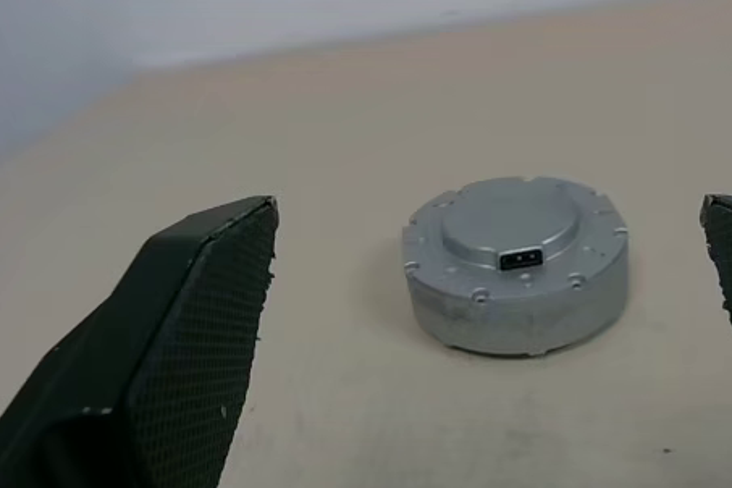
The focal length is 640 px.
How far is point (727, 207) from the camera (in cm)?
9.6
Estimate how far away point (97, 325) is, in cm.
6.3
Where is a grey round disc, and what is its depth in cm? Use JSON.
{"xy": [513, 259], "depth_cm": 22.4}
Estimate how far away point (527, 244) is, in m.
0.225
